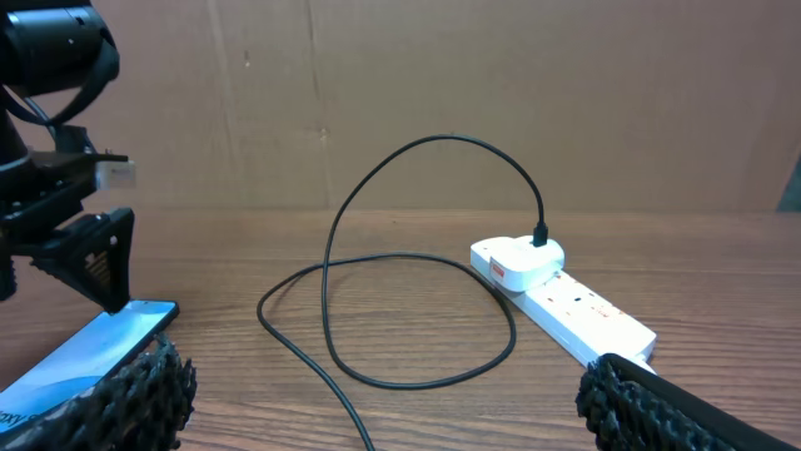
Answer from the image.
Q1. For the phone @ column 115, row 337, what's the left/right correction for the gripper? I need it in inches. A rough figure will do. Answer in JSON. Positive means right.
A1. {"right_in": -10}

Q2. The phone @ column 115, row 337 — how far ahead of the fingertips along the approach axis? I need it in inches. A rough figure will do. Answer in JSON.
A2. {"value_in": 9}

